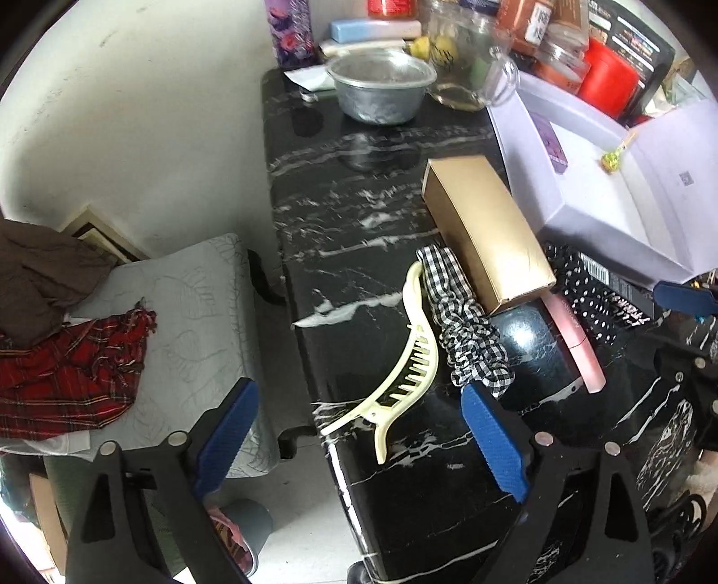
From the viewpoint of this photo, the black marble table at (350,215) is 185mm away.
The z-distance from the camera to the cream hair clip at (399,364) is 136mm.
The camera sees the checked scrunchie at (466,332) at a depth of 135mm.
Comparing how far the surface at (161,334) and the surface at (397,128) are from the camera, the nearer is the surface at (397,128).
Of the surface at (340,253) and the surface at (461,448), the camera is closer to the surface at (461,448).
